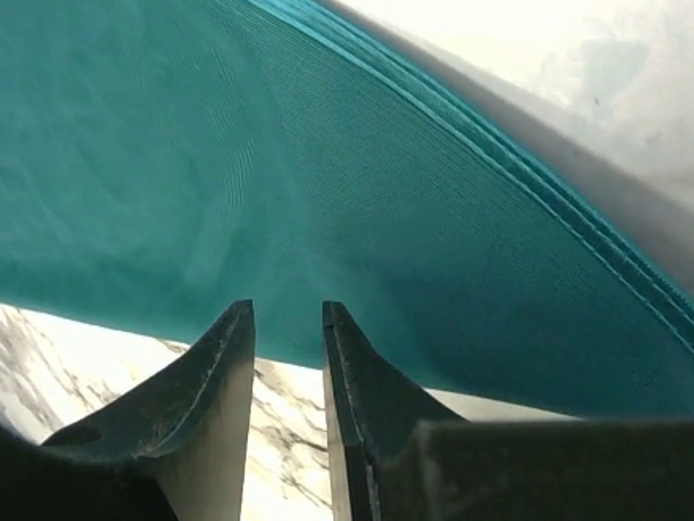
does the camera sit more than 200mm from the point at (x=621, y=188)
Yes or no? No
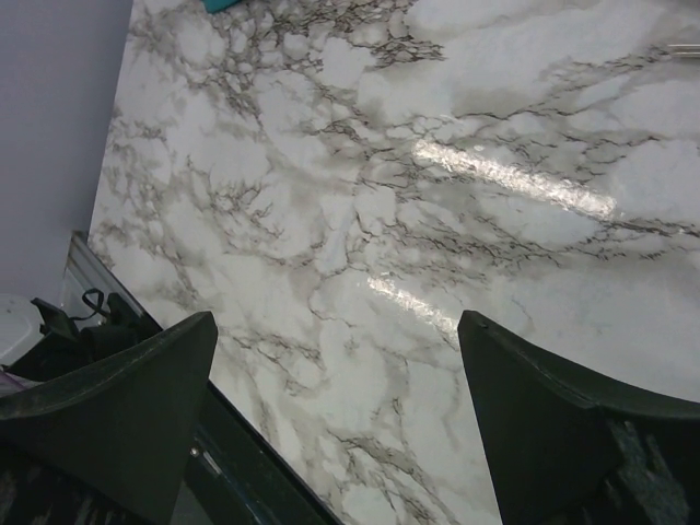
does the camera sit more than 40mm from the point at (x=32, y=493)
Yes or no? Yes
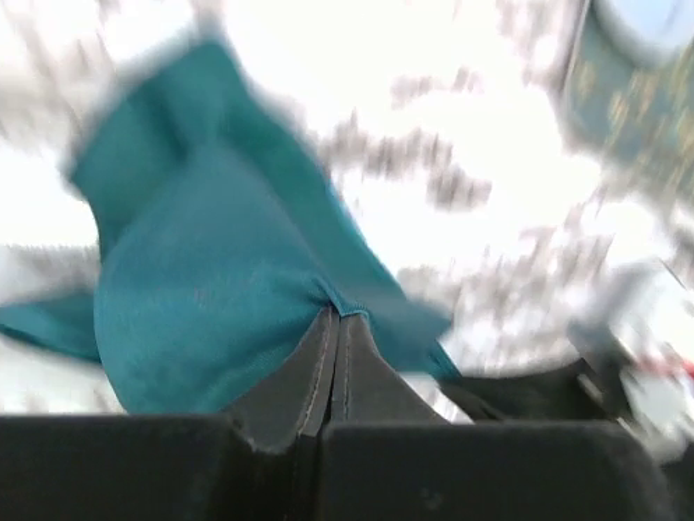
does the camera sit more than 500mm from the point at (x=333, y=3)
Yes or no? No
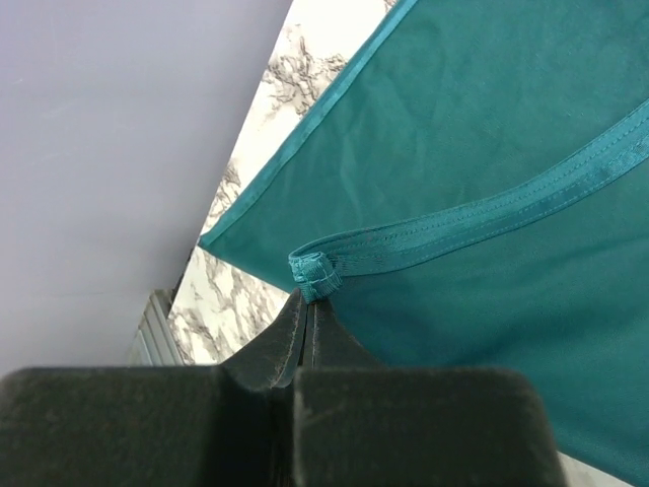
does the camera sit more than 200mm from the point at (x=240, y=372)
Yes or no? No
